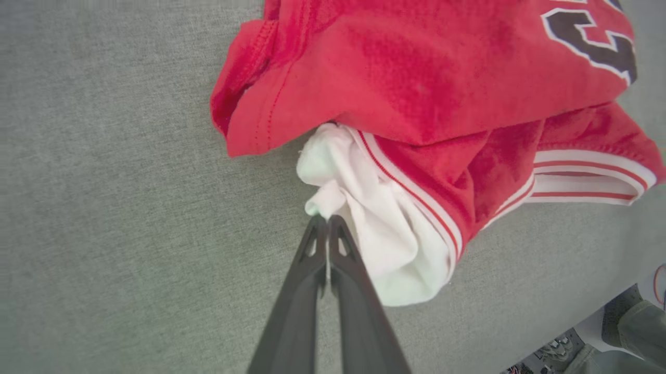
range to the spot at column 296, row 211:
0.15 m
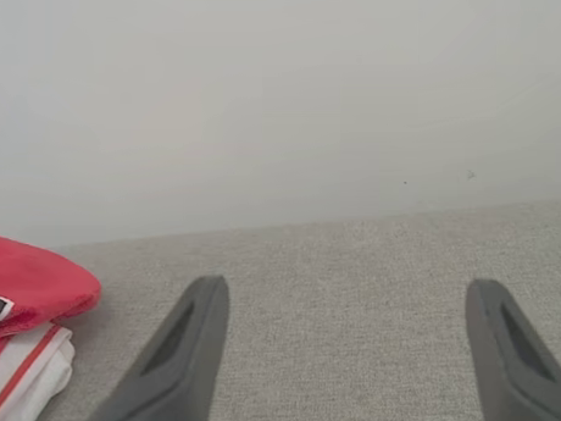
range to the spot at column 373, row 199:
0.60 m
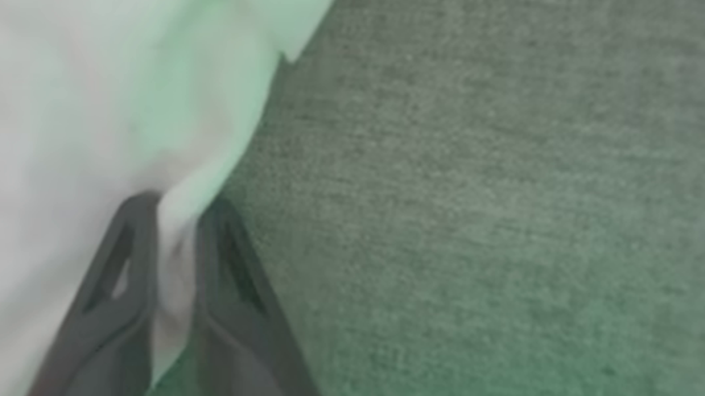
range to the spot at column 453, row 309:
0.09 m
